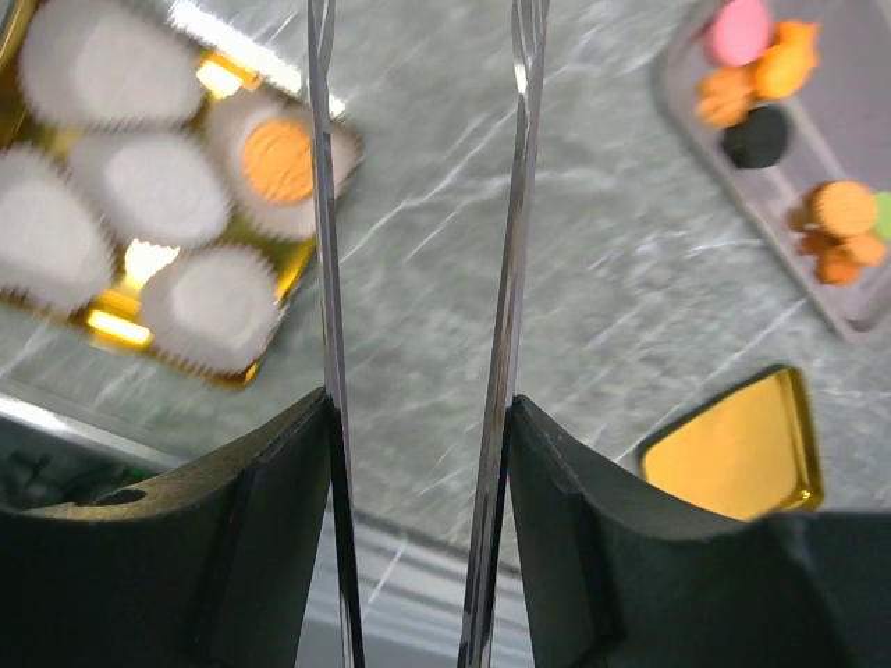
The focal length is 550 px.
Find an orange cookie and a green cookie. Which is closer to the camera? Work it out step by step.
Orange cookie: pixel (276, 156), depth: about 32.3 cm
Green cookie: pixel (883, 198), depth: about 45.7 cm
Comparison: 32.3 < 45.7
Closer: orange cookie
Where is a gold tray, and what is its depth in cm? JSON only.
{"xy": [109, 319], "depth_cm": 32.5}
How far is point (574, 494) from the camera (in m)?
0.08
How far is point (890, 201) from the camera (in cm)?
45.8
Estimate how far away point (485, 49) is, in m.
0.35
